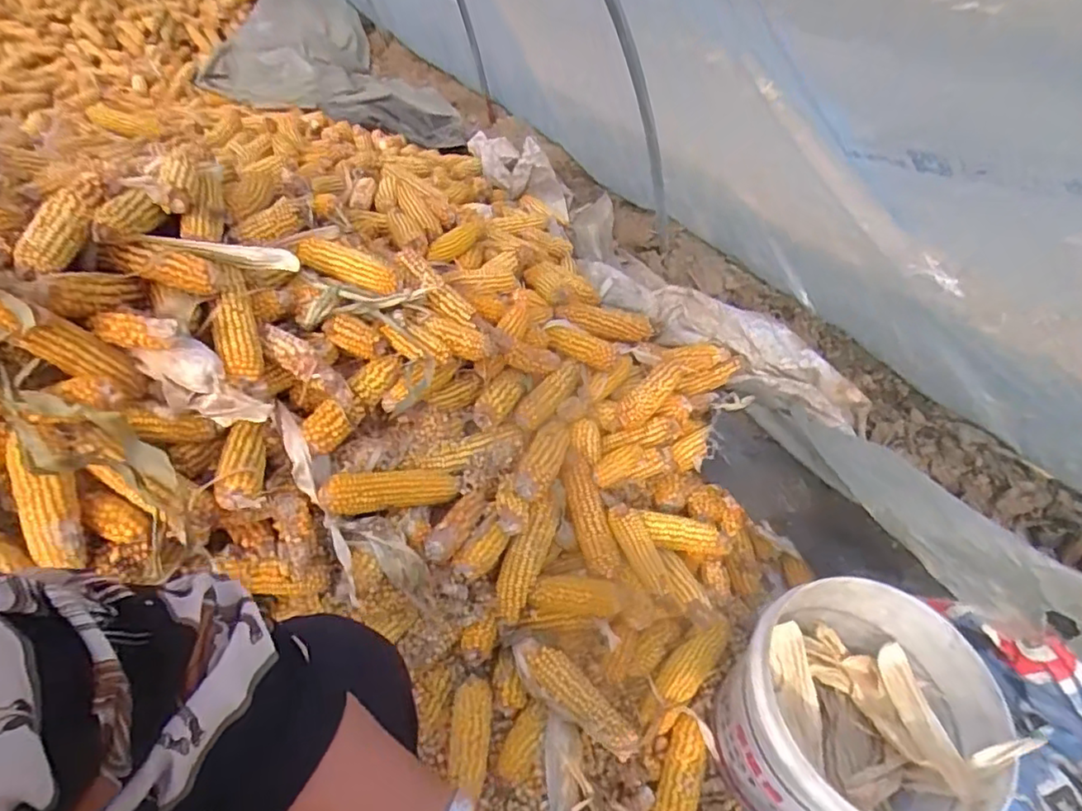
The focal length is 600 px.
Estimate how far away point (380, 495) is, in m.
0.763
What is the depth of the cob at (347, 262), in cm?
82.9
